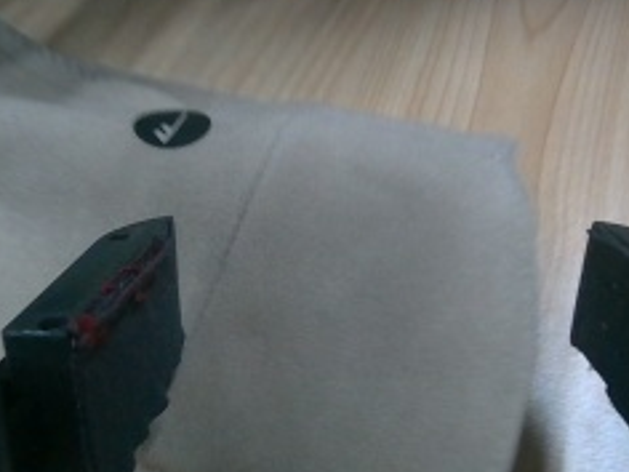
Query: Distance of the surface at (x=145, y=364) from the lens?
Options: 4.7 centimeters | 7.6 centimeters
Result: 7.6 centimeters
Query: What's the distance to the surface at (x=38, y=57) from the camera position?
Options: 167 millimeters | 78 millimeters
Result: 167 millimeters
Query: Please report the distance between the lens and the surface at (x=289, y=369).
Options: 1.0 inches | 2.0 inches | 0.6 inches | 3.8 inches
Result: 3.8 inches
